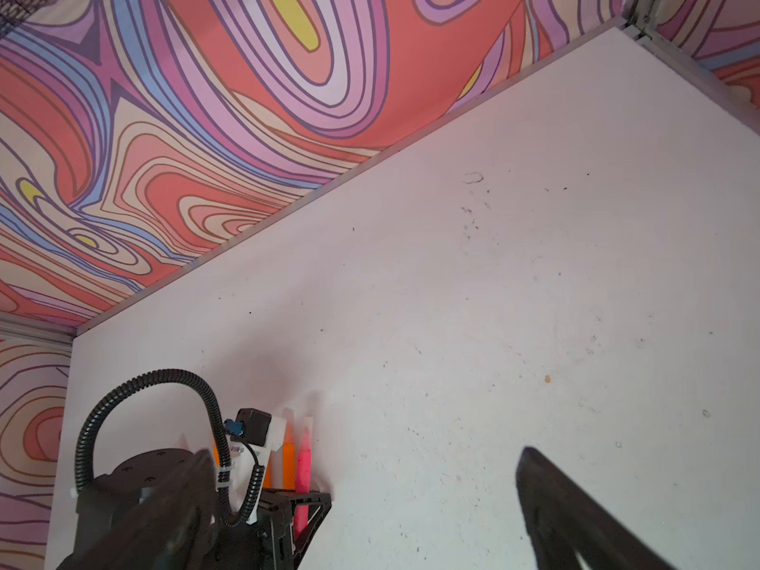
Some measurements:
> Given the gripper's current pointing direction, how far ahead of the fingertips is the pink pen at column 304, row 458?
Approximately 0.208 meters.
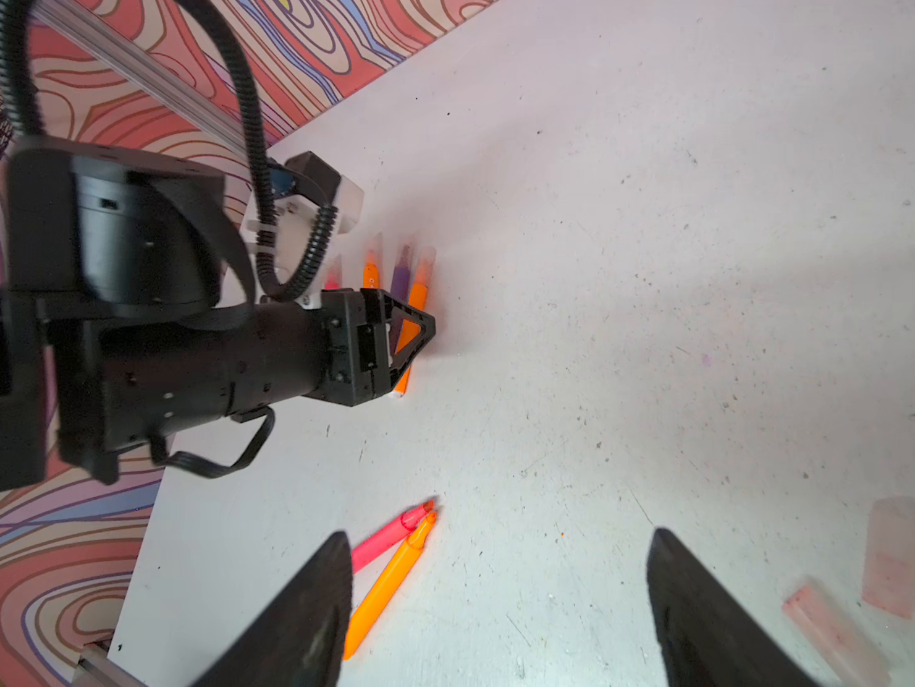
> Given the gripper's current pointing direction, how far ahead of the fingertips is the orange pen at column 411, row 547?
Approximately 0.135 meters.
